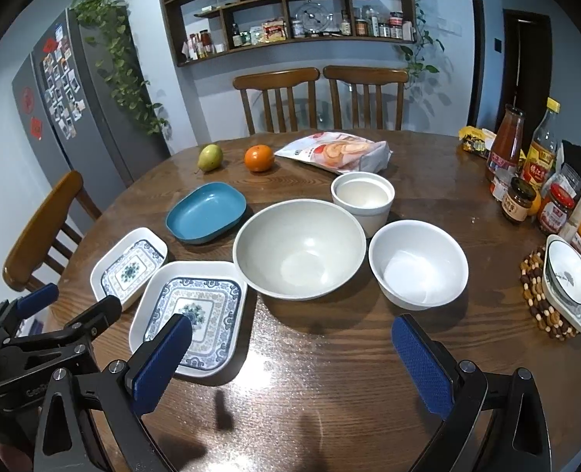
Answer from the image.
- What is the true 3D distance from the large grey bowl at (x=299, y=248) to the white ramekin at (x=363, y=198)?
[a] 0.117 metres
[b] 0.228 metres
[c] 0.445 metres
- [a] 0.117 metres
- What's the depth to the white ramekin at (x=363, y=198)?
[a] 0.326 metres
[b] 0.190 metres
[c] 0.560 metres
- [a] 0.326 metres
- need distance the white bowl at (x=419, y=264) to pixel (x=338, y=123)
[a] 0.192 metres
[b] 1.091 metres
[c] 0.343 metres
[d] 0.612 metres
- [b] 1.091 metres
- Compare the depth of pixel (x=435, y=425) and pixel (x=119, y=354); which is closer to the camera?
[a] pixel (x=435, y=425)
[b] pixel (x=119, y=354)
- [a] pixel (x=435, y=425)
